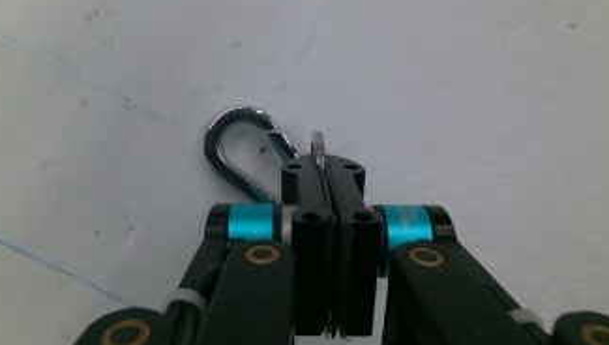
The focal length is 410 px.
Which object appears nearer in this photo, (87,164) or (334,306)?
(334,306)

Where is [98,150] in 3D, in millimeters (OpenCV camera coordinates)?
(-62, -6, 118)

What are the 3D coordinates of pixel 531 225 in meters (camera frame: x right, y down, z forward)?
(0.076, 0.018, 0.142)

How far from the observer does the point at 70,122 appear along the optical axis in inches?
4.59

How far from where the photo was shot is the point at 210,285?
0.07 m

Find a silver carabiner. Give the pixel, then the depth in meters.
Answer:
(242, 147), 0.125 meters

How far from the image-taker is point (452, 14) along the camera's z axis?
0.14m

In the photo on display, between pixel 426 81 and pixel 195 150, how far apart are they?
78 mm

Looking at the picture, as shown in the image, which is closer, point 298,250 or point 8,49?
point 298,250

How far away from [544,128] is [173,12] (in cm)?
12.8

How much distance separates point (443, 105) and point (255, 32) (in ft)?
0.21

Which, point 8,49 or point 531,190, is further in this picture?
point 531,190

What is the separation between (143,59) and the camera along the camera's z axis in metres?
0.12

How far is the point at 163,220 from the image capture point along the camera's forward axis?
121mm

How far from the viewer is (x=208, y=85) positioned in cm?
12.4

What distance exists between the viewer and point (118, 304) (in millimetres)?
119

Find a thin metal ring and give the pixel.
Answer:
(317, 145)

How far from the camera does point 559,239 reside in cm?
14.4

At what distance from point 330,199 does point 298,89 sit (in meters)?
0.05
